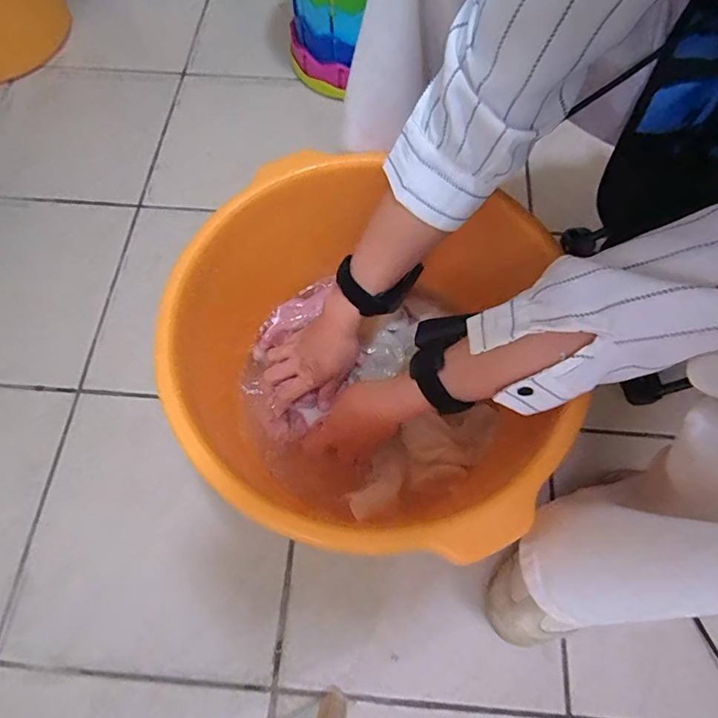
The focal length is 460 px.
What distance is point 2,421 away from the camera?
23.27 inches

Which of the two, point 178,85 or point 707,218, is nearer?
point 707,218

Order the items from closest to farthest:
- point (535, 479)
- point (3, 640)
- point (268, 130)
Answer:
point (535, 479), point (3, 640), point (268, 130)

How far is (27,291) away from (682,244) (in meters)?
0.773

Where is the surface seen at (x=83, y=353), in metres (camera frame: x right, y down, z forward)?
(-0.376, -0.008, 0.627)

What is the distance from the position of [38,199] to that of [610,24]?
2.615 ft

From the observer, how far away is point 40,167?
29.45 inches

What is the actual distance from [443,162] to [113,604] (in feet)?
1.829

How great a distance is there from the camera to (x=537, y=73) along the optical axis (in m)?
0.284

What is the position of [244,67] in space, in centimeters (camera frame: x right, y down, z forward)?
(-20.8, -52.9, 83.5)

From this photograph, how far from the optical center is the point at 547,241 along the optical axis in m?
0.399

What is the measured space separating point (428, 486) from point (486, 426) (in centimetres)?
9.5

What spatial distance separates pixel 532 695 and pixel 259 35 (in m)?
1.088

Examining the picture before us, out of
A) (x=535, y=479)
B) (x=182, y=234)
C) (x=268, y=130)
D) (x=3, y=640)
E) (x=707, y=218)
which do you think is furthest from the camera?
(x=268, y=130)

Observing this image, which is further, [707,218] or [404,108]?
[404,108]

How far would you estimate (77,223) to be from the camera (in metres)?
0.709

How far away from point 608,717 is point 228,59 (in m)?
1.114

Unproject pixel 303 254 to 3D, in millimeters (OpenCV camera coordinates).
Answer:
(-65, -124, 544)

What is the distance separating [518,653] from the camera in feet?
1.611

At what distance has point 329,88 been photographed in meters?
0.781

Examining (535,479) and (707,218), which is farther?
(535,479)

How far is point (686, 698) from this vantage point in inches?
18.99

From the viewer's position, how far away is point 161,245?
0.687 m
